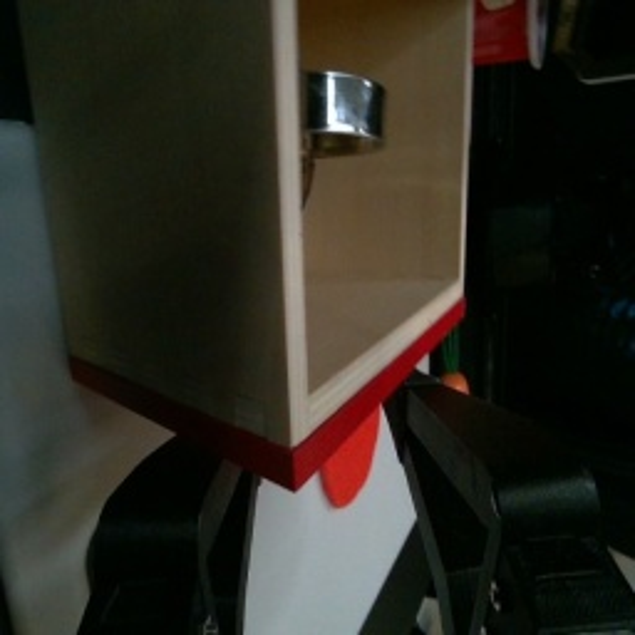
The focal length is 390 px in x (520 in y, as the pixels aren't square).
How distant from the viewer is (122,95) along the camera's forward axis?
0.260ft

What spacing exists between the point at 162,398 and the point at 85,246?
0.04 m

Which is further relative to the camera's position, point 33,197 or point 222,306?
point 33,197

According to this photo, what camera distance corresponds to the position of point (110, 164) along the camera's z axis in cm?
8.5

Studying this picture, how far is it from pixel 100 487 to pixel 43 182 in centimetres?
7.0

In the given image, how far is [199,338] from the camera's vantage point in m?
0.08

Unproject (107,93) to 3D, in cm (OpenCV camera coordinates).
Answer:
(-4.5, -3.6, 8.2)

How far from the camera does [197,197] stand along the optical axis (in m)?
0.07

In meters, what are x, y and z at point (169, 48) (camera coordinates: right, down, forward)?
(-0.027, -0.037, 0.069)

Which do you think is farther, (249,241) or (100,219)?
(100,219)

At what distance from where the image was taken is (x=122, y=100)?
0.260ft

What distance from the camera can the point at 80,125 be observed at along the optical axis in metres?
0.09

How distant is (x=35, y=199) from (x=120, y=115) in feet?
0.14

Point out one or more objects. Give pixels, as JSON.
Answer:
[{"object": "wire handle", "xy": [343, 105]}]

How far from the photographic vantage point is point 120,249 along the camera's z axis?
88mm

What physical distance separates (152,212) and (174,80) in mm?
20

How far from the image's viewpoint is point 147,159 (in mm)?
78
